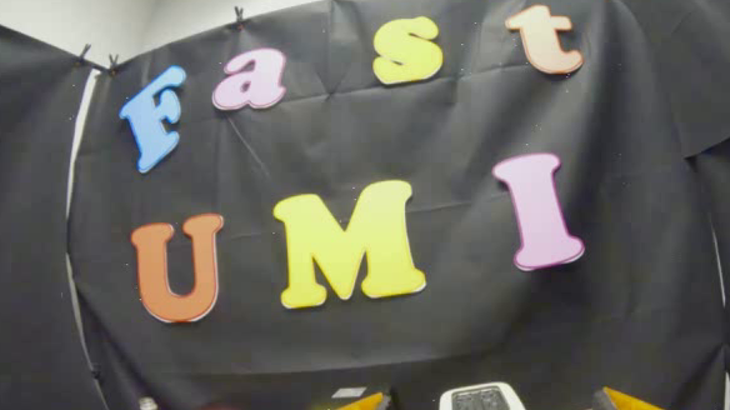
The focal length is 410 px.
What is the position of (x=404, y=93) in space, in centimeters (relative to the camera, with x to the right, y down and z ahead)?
(8.8, -32.7, 100.2)

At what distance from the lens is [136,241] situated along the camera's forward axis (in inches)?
38.47

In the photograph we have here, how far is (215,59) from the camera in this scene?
3.603 ft

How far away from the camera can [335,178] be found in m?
0.987

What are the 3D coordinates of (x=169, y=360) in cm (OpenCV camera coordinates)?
(-55.7, 43.3, 90.8)

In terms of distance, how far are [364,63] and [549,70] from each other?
49.4 centimetres

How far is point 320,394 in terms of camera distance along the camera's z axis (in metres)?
0.875

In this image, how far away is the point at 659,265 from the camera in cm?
71.6

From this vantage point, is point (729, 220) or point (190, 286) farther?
point (190, 286)

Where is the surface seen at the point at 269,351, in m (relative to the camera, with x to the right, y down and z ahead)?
(-0.256, 0.395, 0.918)

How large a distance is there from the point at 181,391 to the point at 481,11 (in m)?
1.461

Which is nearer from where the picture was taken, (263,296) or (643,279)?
(643,279)

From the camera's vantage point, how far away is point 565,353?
0.761 meters

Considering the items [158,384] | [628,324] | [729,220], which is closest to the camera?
[729,220]

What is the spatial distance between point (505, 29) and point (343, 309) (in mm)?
949

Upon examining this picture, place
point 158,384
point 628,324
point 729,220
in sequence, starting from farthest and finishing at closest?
point 158,384 → point 628,324 → point 729,220

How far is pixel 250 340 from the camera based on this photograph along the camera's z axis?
92.9cm

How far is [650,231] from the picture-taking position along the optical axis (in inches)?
29.35

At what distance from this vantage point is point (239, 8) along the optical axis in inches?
44.80

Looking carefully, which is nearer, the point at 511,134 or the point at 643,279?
the point at 643,279

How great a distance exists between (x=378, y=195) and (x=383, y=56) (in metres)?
0.442

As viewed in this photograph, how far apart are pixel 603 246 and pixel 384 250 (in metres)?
0.510

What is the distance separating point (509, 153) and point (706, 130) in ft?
1.574
